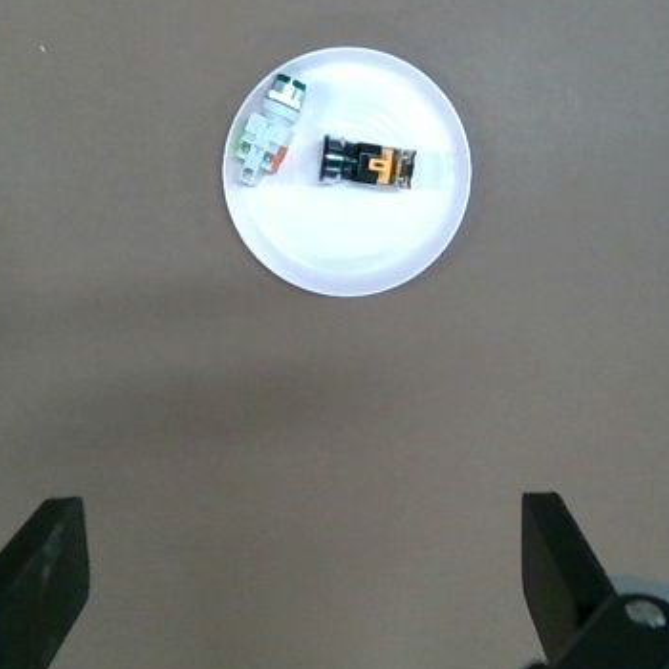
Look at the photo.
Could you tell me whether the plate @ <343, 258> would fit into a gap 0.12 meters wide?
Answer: nope
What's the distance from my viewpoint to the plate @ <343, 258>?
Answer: 57.0 centimeters
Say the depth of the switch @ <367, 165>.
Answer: 52.8 centimeters
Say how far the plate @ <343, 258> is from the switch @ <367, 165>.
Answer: 8.2 centimeters
